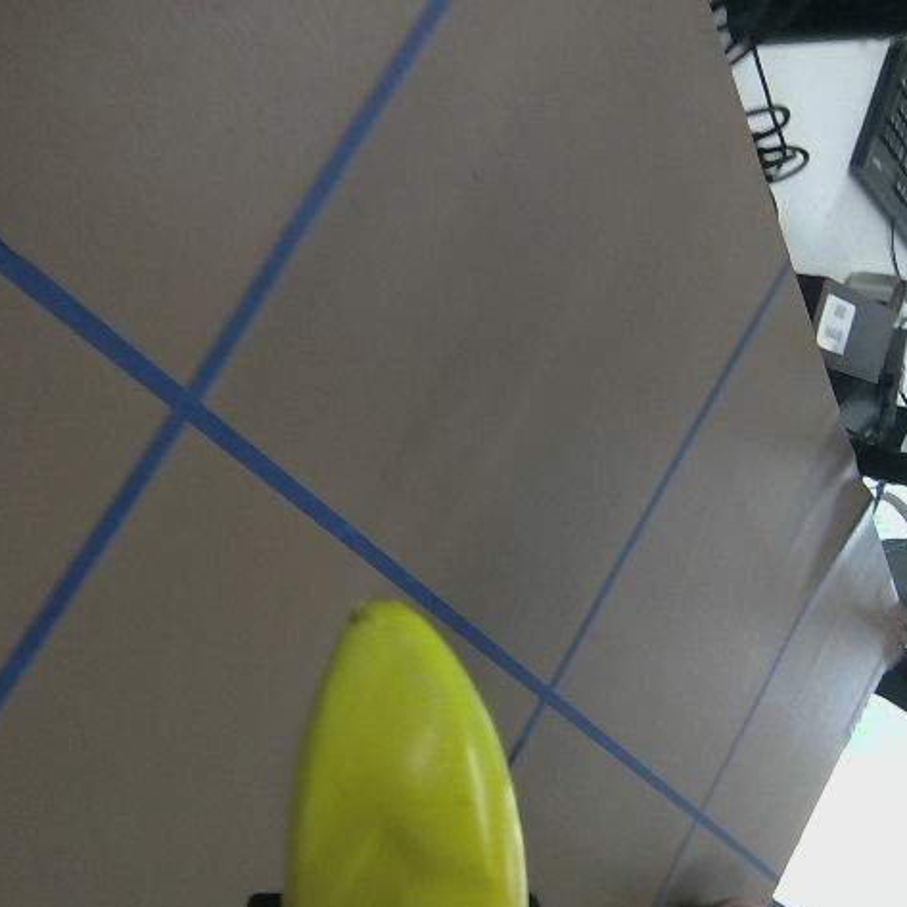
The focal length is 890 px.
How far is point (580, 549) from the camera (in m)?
0.621
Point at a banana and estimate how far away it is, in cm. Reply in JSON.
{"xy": [403, 833], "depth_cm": 12.6}
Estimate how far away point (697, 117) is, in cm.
56.9
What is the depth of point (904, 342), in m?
1.056
